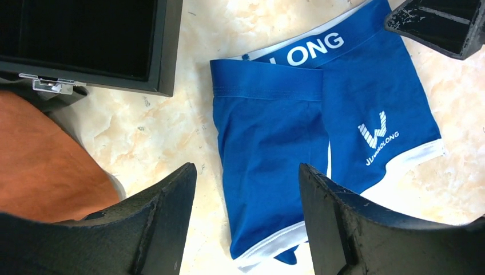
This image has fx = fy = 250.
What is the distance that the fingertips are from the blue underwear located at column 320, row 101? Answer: About 5.3 in
